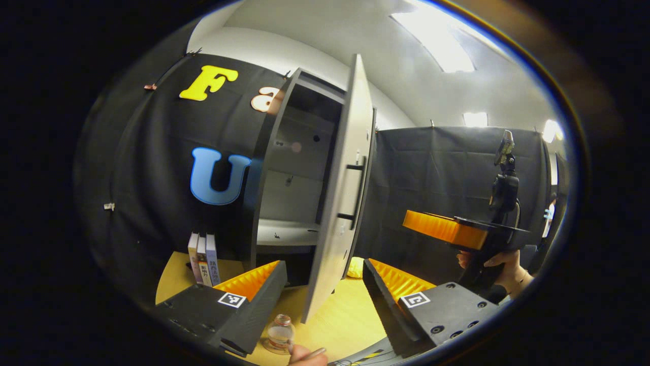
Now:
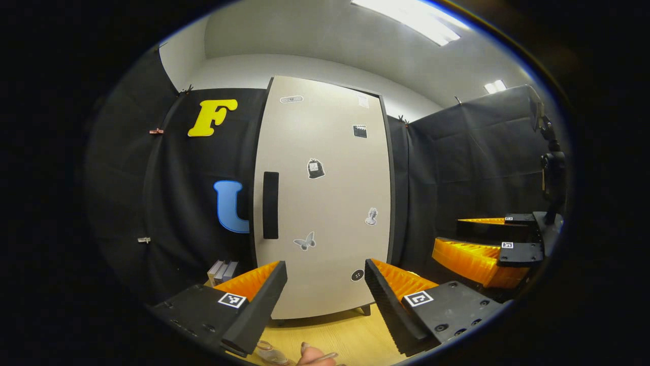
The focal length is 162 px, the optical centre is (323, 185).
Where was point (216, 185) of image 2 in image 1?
[195, 151]
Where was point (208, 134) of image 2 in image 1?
[200, 99]
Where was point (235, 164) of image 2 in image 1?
[219, 133]
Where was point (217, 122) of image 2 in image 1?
[212, 89]
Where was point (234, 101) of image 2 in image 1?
[235, 73]
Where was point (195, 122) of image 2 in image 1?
[191, 85]
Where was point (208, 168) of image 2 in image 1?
[190, 132]
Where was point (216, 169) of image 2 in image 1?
[198, 135]
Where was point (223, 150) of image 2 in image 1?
[210, 118]
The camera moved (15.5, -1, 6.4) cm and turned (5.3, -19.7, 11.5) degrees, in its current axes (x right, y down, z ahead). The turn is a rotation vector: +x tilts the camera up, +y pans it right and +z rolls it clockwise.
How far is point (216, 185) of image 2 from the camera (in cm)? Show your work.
Same point in image 1: (195, 151)
Lens distortion: too large to triangulate
Depth by eye ~ 71.3 cm
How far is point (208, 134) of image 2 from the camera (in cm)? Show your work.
Same point in image 1: (200, 99)
Lens distortion: too large to triangulate
Depth by eye ~ 71.8 cm
